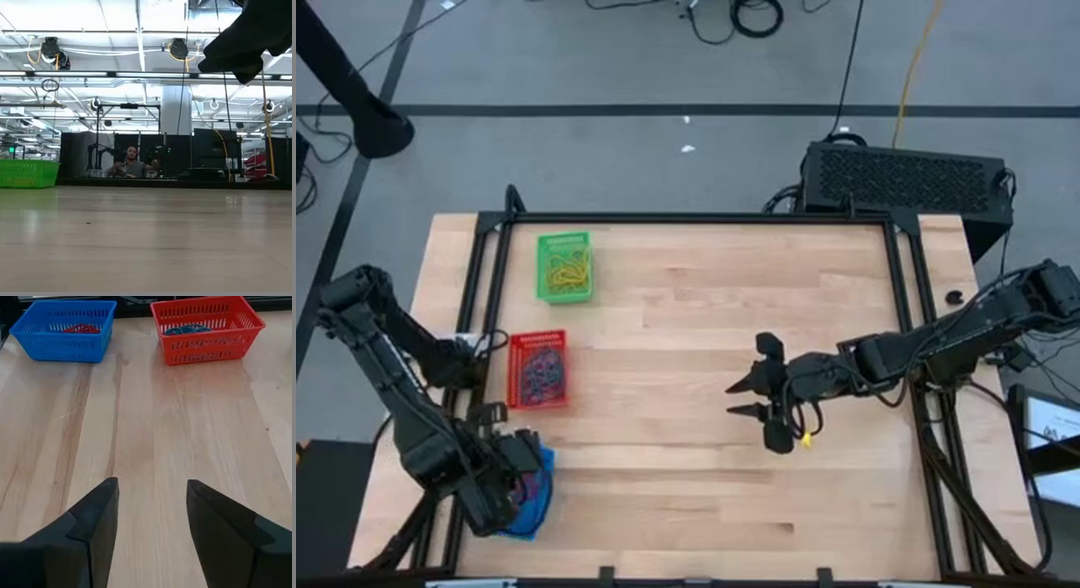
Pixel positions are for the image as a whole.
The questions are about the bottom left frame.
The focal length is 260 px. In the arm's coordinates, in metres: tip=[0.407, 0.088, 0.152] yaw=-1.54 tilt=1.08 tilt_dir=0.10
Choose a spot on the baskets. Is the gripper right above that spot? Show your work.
Baskets: pixel (206, 346)
Going straight down, the gripper lands at: (163, 582)
Error right in the image ~ 0.087 m
Error up in the image ~ 0.306 m
Image right, in the arm's axes = (cos(yaw), sin(yaw)) = (cos(-1.54), sin(-1.54)) = (0.031, -1.000)
Image up, in the arm's axes = (-sin(yaw), cos(yaw)) = (1.000, 0.031)
Move = error right * image right + error up * image up = 0.087 * (0.031, -1.000) + 0.306 * (1.000, 0.031) = (0.309, -0.078) m
Target = tip + move = (0.407, 0.088) + (0.309, -0.078) = (0.716, 0.010) m
Length of the move = sqrt(0.309**2 + (-0.078)**2) = 0.319 m
Lined up (within 0.02 m)? 0.319 >= 0.02, so no
